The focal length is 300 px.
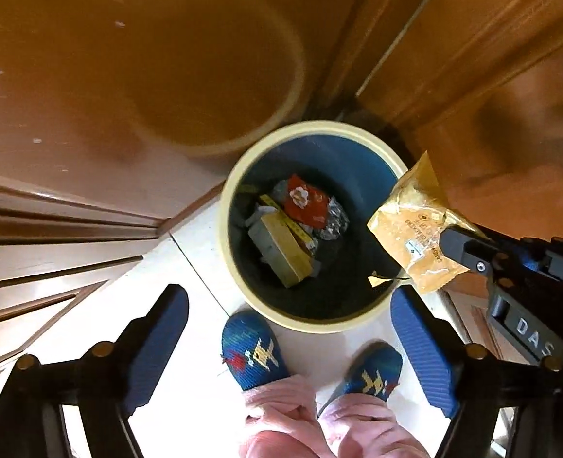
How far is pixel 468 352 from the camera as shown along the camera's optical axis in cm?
6.8

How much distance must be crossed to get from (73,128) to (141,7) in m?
0.065

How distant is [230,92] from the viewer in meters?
0.181

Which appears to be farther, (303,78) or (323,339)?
(323,339)

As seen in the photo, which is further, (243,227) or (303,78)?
(243,227)

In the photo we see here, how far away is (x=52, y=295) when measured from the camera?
26.3 cm

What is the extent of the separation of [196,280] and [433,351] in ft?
1.688

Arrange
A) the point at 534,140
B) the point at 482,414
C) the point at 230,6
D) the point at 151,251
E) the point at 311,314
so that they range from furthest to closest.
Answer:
the point at 151,251
the point at 311,314
the point at 534,140
the point at 230,6
the point at 482,414

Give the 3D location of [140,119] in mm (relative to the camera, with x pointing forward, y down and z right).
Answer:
(140, -58, -76)

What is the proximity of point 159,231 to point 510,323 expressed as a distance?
423 millimetres

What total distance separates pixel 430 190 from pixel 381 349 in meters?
0.484

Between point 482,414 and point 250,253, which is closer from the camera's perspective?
point 482,414

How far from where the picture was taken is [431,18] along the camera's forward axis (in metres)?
0.192

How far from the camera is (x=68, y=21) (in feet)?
0.183

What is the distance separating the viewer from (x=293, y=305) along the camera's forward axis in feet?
1.261

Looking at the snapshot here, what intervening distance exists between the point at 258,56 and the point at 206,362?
1.806 feet

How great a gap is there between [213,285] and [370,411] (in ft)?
1.248

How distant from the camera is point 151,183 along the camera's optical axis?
24.3 centimetres

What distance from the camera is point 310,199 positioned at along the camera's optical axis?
0.490 m

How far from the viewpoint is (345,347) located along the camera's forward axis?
0.560 meters

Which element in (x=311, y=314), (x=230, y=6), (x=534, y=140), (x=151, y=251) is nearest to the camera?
(x=230, y=6)

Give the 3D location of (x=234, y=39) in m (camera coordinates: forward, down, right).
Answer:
(0.127, -0.093, -0.024)

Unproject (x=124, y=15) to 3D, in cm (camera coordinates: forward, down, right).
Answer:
(7.0, -6.9, -5.3)
